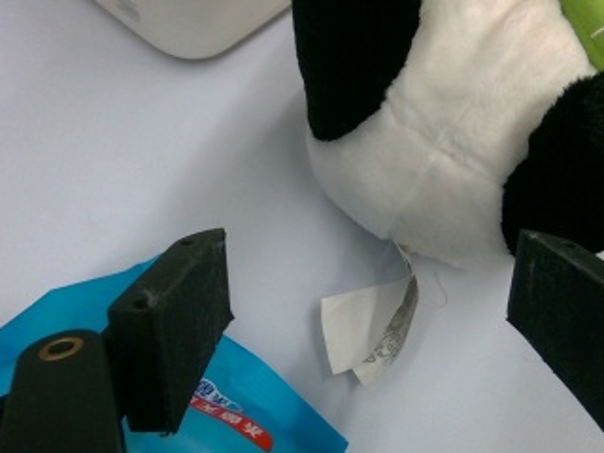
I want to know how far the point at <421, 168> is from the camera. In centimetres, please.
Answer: approximately 14.9 centimeters
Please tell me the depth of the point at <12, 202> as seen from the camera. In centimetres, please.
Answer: approximately 21.7 centimeters
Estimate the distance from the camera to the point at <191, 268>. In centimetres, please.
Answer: approximately 8.3 centimeters
